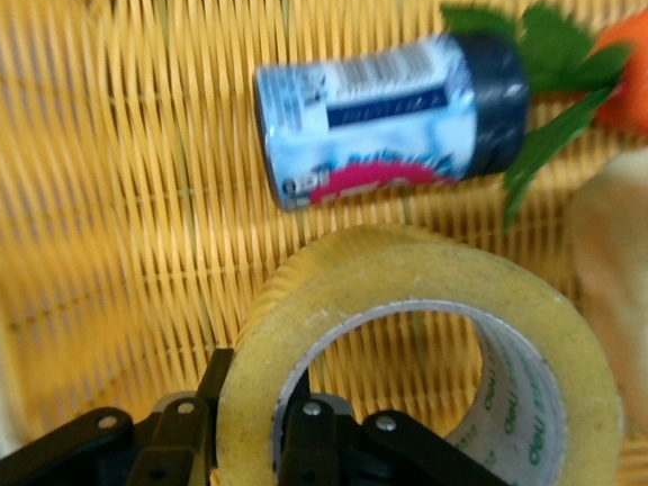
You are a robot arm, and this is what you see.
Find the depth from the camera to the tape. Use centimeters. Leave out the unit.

18.3

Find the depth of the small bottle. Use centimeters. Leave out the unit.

12.3

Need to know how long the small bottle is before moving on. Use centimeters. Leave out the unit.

7.9

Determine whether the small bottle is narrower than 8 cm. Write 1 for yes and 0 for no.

1

